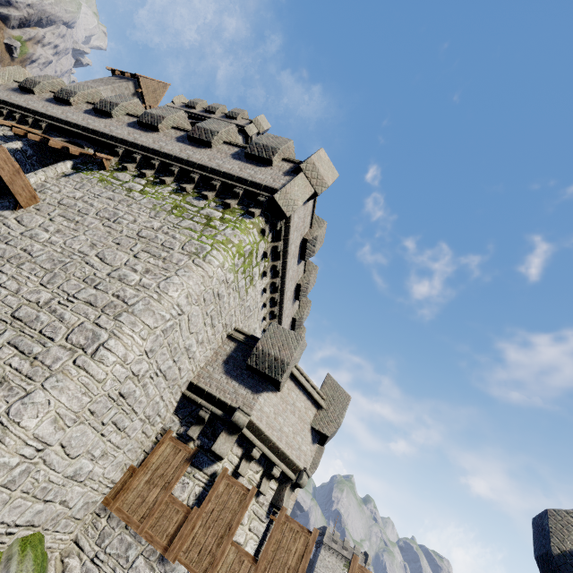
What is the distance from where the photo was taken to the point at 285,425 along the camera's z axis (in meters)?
9.74

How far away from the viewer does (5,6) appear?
6794 centimetres

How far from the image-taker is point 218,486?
793 centimetres

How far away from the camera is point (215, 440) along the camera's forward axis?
8.77m

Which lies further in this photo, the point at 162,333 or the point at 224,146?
the point at 224,146

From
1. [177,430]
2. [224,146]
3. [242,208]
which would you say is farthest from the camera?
[224,146]

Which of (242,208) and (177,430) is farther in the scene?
(242,208)

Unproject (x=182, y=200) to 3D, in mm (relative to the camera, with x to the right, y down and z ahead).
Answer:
(-3752, -3108, 10305)

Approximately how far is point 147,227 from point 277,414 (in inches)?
293

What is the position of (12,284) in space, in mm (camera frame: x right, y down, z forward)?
(-6843, -56, 7168)

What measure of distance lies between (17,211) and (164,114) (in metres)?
7.65

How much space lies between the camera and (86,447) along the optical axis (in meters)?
6.25

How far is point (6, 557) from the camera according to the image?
528 centimetres

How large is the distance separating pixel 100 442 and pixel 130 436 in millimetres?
1046

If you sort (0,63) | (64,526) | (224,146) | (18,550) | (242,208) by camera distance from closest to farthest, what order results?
1. (18,550)
2. (64,526)
3. (242,208)
4. (224,146)
5. (0,63)

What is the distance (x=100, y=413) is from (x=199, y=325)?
3171 millimetres

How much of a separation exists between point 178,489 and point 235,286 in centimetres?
601

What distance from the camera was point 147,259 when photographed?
8.09 meters

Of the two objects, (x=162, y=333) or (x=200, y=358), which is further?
(x=200, y=358)

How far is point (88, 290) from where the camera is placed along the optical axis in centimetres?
718

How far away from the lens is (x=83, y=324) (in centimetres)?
650

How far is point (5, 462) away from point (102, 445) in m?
2.06

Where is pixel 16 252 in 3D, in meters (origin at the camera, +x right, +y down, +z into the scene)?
(-7.48, -0.93, 7.94)
